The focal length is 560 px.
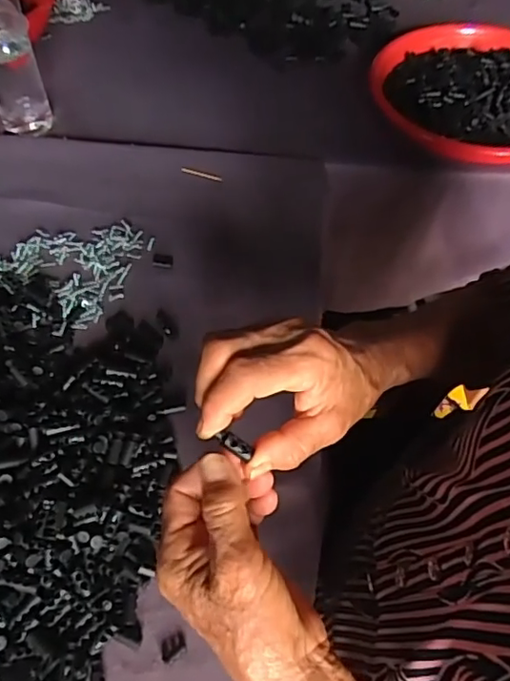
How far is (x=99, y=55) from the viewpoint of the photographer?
0.768 metres

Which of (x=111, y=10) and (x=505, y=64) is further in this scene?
(x=111, y=10)

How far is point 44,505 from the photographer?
0.362 meters

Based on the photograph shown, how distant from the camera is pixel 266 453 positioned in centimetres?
30.0

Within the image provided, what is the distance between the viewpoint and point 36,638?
336 millimetres

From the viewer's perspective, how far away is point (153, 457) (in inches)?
16.33

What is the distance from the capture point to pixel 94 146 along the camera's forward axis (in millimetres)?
631

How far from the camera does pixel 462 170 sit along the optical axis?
0.647m

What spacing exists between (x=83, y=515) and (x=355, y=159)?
0.484 meters

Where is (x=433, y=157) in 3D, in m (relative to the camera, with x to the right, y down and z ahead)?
(0.197, -0.204, 0.644)

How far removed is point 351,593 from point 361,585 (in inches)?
0.40

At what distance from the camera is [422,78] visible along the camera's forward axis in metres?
0.714

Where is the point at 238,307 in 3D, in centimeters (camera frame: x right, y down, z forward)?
(-1.7, -3.1, 52.3)

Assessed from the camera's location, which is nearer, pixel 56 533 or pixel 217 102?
pixel 56 533

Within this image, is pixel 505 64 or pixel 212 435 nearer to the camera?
pixel 212 435

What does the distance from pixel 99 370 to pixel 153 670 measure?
0.215m

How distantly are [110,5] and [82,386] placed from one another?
0.693m

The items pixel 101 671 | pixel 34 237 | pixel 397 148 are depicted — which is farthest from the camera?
pixel 397 148

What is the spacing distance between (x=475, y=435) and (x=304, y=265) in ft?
0.975

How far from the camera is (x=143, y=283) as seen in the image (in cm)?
52.0

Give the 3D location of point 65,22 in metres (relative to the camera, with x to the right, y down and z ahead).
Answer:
(-0.289, -0.481, 0.833)

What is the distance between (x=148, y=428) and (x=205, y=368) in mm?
150

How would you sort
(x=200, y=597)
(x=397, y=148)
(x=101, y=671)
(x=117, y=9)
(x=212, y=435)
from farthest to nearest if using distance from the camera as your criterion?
(x=117, y=9), (x=397, y=148), (x=101, y=671), (x=212, y=435), (x=200, y=597)
